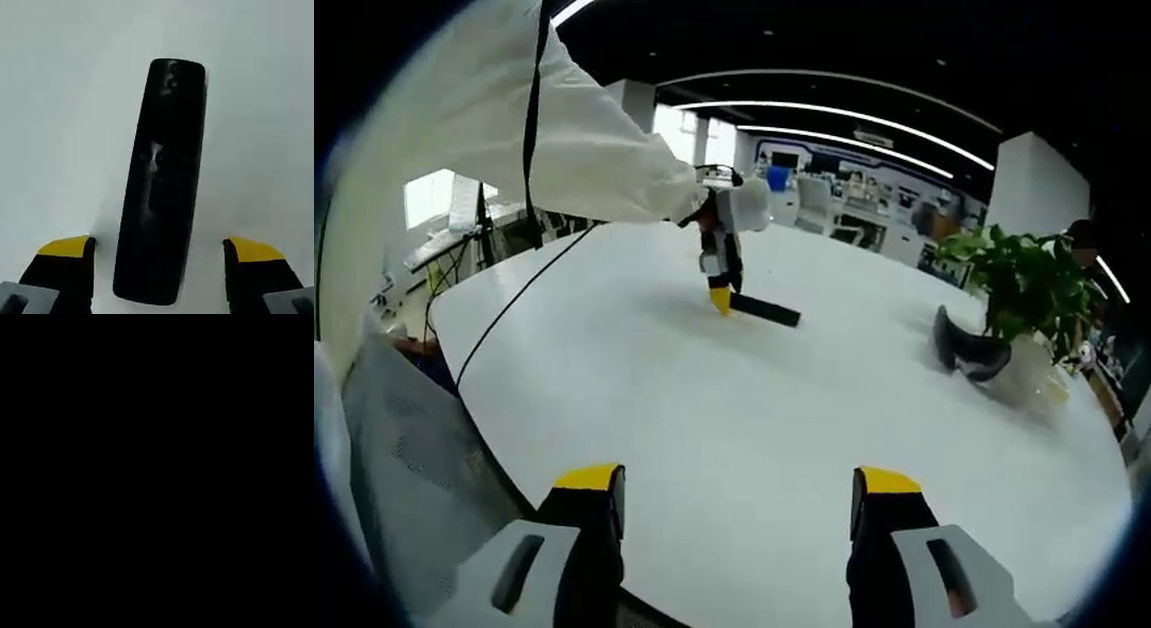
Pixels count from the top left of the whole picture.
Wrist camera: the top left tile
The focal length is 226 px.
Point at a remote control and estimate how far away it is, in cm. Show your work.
Pixel: (162, 172)
Endpoints: (128, 176), (195, 186)
Apparent size = sqrt((195 - 128)**2 + (186 - 176)**2) = 68 px
Actual size ~ 3.8 cm
Distance = focal length * actual size / apparent size = 226 * 3.8 / 68 = 12.6 cm
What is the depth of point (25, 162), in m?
0.139
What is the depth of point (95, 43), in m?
0.170
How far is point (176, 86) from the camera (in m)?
0.140
